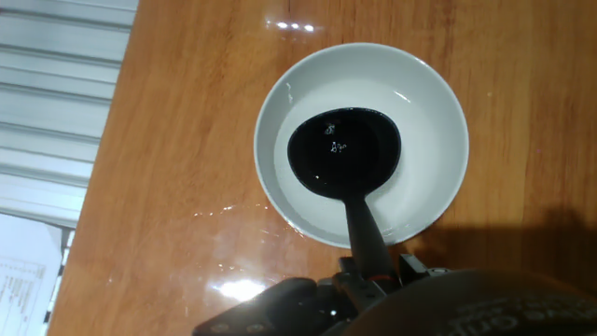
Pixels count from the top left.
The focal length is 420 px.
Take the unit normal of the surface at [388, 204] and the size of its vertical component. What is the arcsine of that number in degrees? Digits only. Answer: 81
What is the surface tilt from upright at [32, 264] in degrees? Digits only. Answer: 90
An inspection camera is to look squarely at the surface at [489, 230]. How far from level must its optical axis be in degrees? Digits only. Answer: 90
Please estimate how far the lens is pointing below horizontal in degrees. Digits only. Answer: 76
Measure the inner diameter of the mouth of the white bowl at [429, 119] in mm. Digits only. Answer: 171
